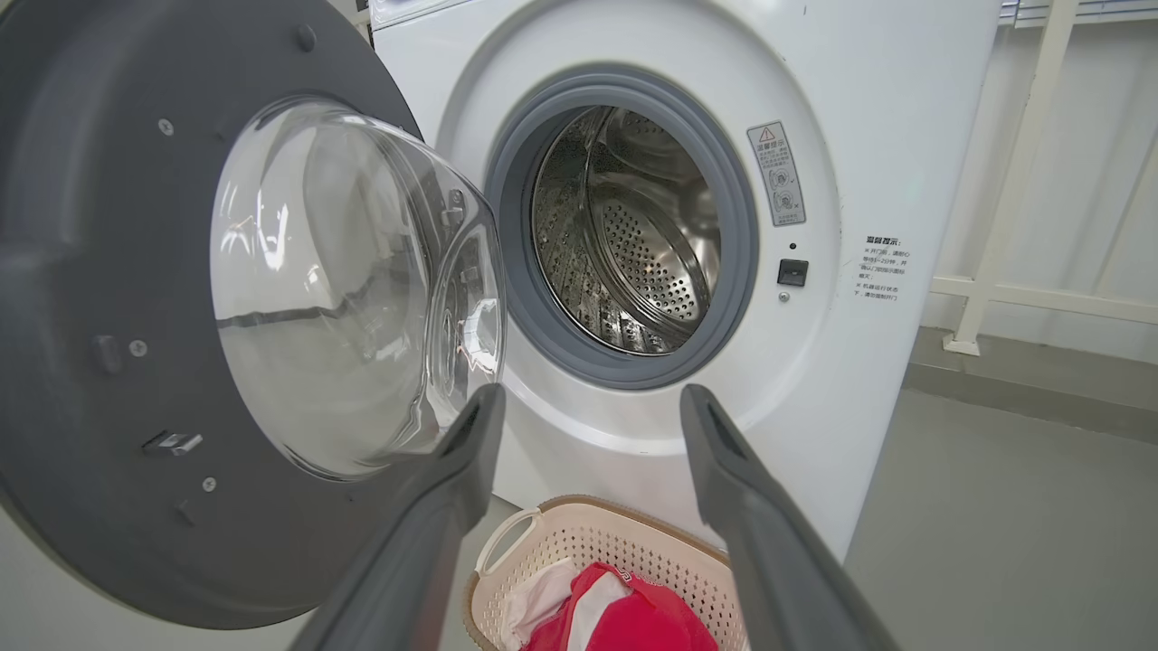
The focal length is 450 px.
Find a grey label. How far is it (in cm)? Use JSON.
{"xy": [770, 141], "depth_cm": 34.7}
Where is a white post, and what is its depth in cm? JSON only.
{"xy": [1035, 129], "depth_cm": 76.4}
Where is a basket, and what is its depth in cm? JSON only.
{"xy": [589, 530], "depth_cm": 57.6}
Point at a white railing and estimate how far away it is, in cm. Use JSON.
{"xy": [982, 290], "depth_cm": 90.4}
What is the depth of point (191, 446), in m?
0.199
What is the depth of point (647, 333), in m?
0.790
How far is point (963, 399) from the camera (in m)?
0.949
